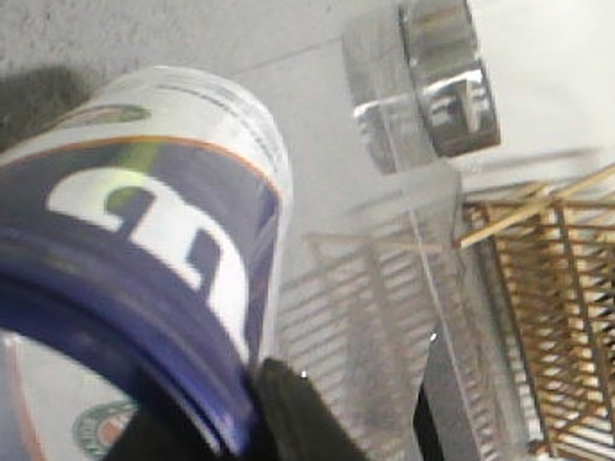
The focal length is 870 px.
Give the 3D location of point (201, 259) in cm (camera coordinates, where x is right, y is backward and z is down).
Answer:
(-1.6, -12.7, 0.4)

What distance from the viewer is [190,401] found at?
9.6cm

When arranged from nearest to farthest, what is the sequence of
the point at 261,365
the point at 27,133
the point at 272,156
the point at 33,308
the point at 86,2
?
the point at 33,308, the point at 261,365, the point at 272,156, the point at 27,133, the point at 86,2

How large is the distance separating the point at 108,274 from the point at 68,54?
0.216 meters

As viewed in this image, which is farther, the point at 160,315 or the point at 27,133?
the point at 27,133

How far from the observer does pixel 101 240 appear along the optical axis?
11.0 centimetres

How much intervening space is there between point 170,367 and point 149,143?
74 mm

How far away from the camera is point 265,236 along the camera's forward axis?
0.174 metres

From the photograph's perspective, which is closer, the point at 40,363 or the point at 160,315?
the point at 160,315

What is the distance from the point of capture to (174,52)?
39.2 centimetres

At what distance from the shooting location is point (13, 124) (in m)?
0.256

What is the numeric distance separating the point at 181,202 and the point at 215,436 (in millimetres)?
52

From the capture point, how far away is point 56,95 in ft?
0.933

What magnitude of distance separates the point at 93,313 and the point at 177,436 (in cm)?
1.7

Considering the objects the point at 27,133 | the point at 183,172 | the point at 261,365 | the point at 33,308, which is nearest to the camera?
the point at 33,308

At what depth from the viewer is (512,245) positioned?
51.23 inches

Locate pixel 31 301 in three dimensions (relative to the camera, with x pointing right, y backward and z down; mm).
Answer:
(-30, -92, 8)

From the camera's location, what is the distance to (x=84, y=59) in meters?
0.309

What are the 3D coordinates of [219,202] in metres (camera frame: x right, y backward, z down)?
(-0.016, -0.154, -0.005)

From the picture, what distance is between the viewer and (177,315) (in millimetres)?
105

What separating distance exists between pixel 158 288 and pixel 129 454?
0.022 m

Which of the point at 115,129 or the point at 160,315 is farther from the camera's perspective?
the point at 115,129

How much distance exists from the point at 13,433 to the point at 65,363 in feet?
0.052
